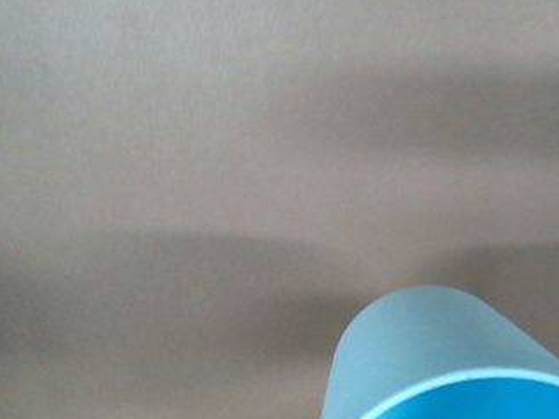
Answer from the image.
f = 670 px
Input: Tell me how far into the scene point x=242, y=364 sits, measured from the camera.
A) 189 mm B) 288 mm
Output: B)
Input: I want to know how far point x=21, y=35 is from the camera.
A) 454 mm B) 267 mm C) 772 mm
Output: B)
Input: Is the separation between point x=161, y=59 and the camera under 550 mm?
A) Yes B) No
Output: A)
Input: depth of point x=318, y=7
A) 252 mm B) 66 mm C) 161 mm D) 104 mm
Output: A)
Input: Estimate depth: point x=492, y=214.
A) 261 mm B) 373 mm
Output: A)
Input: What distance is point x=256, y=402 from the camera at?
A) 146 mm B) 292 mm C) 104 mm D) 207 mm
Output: B)
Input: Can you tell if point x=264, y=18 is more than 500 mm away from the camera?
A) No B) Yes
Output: A)
